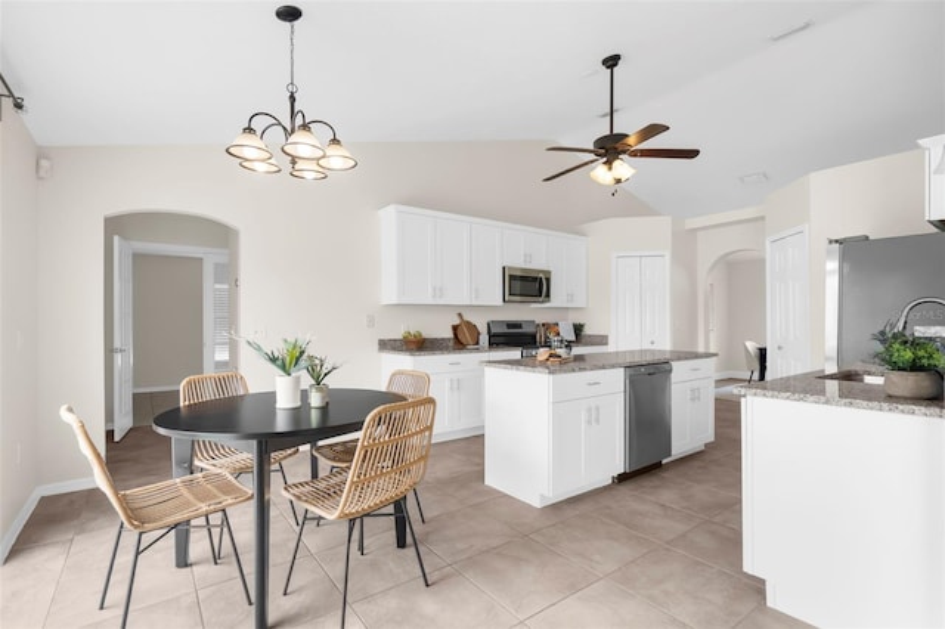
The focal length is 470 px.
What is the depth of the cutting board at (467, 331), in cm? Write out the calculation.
Opposite edges: (463, 314), (463, 345)
Real size ~ 34.0 cm
Size in pixels = 345 - 314 = 31 px
Distance from the camera = focal length * real size / size in pixels = 470 * 34.0 / 31 = 515.5 cm
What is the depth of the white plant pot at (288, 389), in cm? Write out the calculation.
Opposite edges: (288, 375), (288, 409)
Real size ~ 17.0 cm
Size in pixels = 409 - 375 = 34 px
Distance from the camera = focal length * real size / size in pixels = 470 * 17.0 / 34 = 235.0 cm
